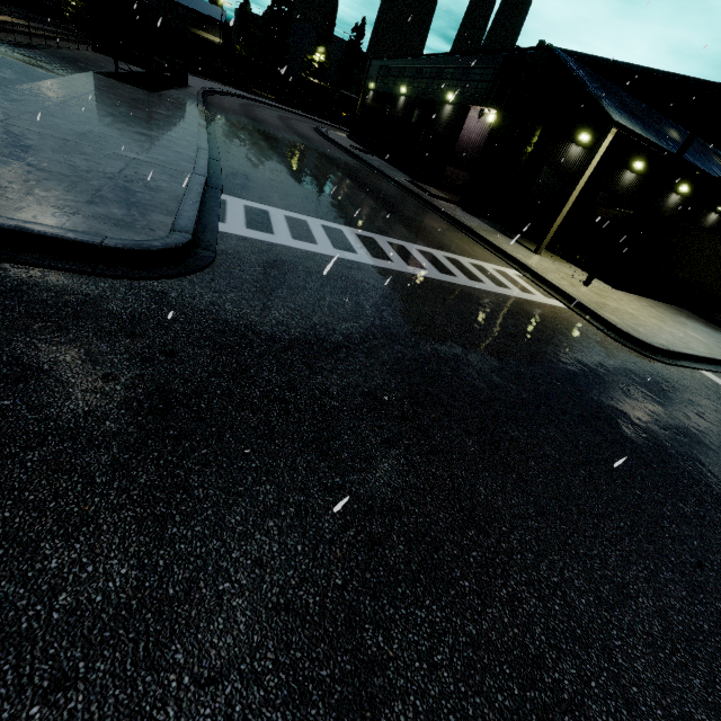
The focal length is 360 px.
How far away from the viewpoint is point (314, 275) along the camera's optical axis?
23.5 ft

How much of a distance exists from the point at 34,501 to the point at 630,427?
785 cm

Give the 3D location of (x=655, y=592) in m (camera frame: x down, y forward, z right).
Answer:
(2.27, 3.54, 2.89)

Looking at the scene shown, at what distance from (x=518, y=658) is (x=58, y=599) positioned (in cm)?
307

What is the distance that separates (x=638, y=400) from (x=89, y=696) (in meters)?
8.94

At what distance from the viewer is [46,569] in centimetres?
219

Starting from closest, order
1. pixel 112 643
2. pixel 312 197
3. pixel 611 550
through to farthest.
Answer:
pixel 112 643 < pixel 611 550 < pixel 312 197

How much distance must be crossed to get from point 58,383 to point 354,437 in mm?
2823

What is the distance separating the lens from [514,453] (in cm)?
459

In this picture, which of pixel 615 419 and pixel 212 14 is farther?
pixel 212 14

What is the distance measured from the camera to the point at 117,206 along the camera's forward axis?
20.1 ft

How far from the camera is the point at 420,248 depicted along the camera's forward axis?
11766 mm

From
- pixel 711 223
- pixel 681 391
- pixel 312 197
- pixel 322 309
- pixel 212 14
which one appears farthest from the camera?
pixel 212 14

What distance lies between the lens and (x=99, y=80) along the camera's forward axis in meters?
16.9

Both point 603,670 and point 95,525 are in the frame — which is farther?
point 603,670

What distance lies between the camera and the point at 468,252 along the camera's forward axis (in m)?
13.5

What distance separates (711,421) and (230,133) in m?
22.0

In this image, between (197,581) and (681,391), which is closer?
(197,581)

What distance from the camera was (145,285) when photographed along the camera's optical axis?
498cm

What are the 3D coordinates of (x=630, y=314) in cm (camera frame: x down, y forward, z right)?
(-160, 1262, 944)

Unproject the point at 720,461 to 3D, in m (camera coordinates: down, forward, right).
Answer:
(1.76, 6.29, 6.28)

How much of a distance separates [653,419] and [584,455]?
2968 millimetres

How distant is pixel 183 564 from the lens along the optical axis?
2.44m
